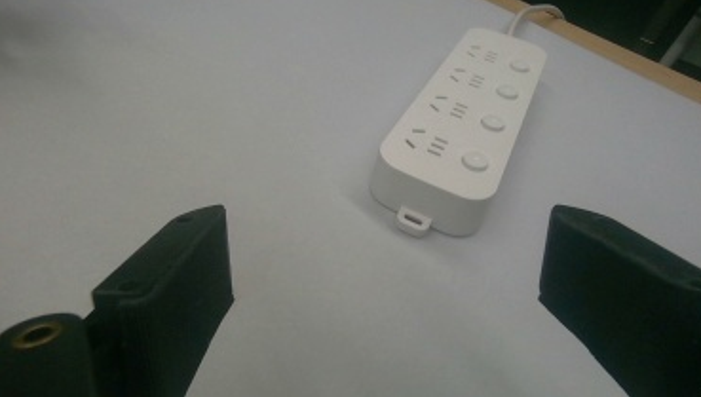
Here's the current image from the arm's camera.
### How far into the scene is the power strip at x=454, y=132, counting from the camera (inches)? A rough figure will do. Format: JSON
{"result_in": 10}

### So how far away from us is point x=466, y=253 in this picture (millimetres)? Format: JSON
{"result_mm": 227}

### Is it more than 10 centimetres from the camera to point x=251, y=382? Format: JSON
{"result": true}

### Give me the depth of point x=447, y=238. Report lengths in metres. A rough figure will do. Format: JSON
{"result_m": 0.23}

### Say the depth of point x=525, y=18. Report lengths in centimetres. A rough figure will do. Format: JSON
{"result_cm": 45}

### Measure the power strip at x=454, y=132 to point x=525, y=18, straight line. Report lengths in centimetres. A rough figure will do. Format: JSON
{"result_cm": 28}

